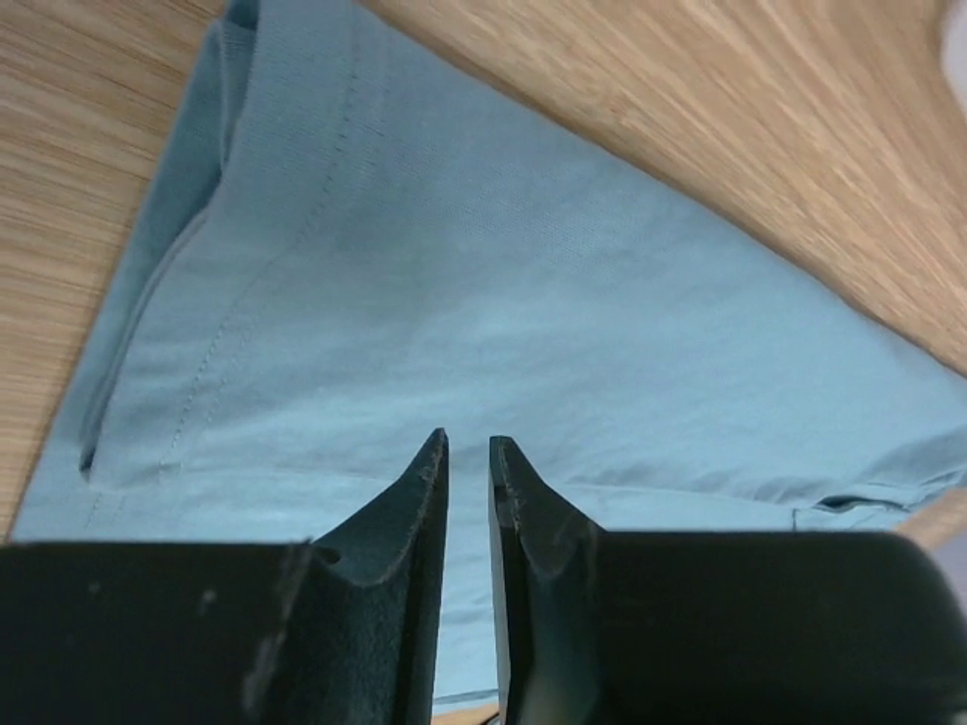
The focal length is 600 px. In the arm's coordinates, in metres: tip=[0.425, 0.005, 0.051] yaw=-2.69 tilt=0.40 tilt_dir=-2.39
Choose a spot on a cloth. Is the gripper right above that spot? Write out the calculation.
Cloth: pixel (378, 256)
Spot straight below the gripper: (424, 347)
Gap right in the picture ≈ -0.011 m
Gap up in the picture ≈ 0.039 m
Picture right, in the arm's axes = (cos(yaw), sin(yaw)) = (cos(-2.69), sin(-2.69)) = (-0.900, -0.436)
Picture up, in the arm's axes = (-sin(yaw), cos(yaw)) = (0.436, -0.900)
Move = gap right × picture right + gap up × picture up = -0.011 × (-0.900, -0.436) + 0.039 × (0.436, -0.900) = (0.027, -0.030) m
Goal = tip + move = (0.425, 0.005) + (0.027, -0.030) = (0.452, -0.025) m
Distance to move = √(0.027² + (-0.030)²) = 0.040 m
Lined up (within 0.02 m)? 0.040 ≥ 0.02, so no
